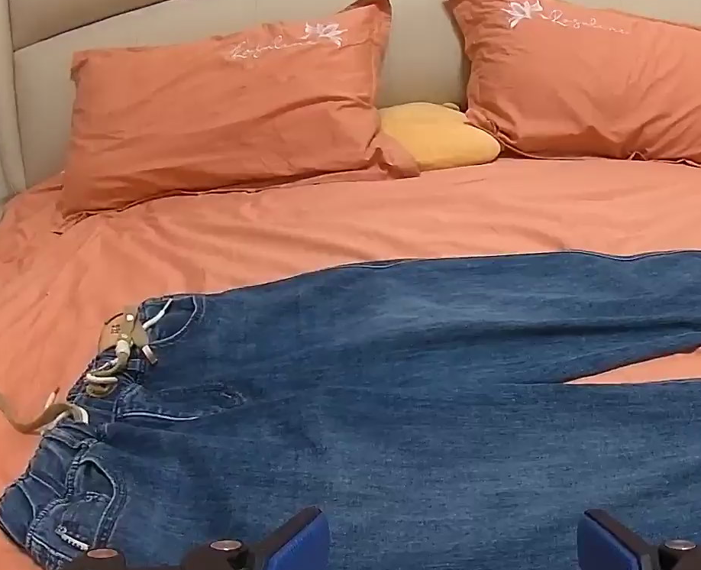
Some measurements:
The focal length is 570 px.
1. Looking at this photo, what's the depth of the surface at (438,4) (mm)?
I'd say 1163 mm.
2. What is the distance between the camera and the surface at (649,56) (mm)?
About 985 mm from the camera.
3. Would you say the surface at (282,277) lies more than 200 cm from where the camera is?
no
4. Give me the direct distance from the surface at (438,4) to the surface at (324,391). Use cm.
The distance is about 102.3 cm.
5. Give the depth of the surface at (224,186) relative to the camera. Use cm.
About 96.5 cm from the camera.
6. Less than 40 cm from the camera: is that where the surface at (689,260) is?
no
